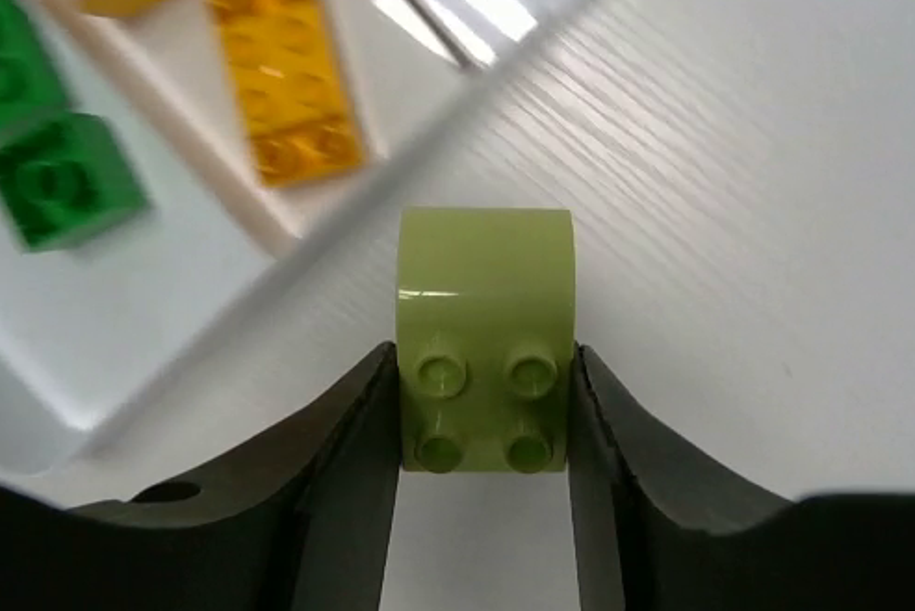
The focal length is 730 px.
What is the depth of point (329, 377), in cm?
23.9
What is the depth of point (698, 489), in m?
0.077
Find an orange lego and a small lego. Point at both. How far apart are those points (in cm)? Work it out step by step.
Orange lego: at (268, 17), depth ~ 20.4 cm
Small lego: at (487, 277), depth ~ 12.5 cm
Difference across the image ~ 9.8 cm
Depth difference = 20.4 - 12.5 = 7.9 cm
Distance = sqrt(difference across the image**2 + depth difference**2) = sqrt(9.8**2 + 7.9**2) = 12.6 cm
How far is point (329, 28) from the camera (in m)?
0.207
